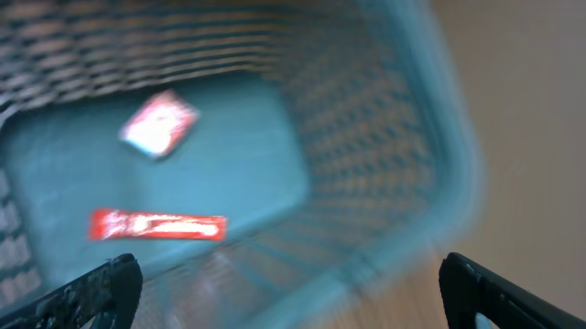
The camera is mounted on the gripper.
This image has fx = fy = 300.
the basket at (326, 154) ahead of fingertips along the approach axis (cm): 32
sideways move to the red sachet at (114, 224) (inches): left by 8
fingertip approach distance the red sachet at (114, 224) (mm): 217
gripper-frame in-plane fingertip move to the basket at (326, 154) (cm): right by 5 / down by 10
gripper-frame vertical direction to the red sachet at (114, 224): down
